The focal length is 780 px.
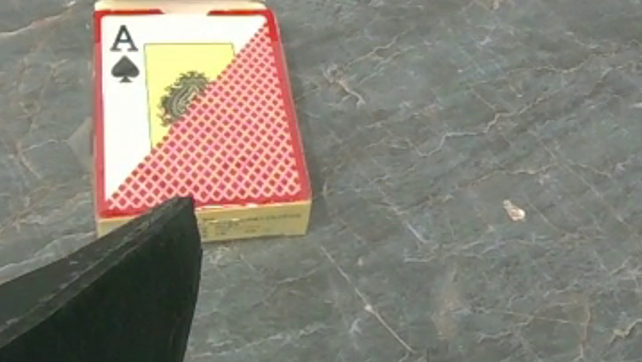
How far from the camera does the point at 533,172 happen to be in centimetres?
30.1

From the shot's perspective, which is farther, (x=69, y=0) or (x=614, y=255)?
(x=69, y=0)

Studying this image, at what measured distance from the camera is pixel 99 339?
0.11 metres

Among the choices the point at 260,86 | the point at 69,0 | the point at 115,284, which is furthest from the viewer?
the point at 69,0

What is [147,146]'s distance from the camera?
257 mm

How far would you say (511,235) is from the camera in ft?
0.92

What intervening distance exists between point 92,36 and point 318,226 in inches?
4.68

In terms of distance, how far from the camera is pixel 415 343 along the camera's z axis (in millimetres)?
251

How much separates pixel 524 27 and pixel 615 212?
0.10m

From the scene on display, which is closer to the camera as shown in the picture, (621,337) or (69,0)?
(621,337)

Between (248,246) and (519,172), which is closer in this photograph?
(248,246)

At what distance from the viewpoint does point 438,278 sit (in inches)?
10.48

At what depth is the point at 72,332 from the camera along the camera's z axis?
102 mm

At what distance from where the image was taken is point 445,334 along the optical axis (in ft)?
0.83

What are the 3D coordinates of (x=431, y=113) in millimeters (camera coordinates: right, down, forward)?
(45, -27, 311)

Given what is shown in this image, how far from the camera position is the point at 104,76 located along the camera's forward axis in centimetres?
27.2

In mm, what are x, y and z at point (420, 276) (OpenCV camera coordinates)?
(35, 33, 266)

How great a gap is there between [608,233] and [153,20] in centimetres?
18.8

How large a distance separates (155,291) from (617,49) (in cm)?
29.3

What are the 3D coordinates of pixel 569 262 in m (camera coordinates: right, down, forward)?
(0.091, 0.030, 0.278)

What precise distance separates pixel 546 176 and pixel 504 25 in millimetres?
86

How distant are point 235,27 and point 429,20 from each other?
0.315 ft

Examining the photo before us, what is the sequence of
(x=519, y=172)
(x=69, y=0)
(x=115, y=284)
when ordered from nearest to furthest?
(x=115, y=284), (x=519, y=172), (x=69, y=0)
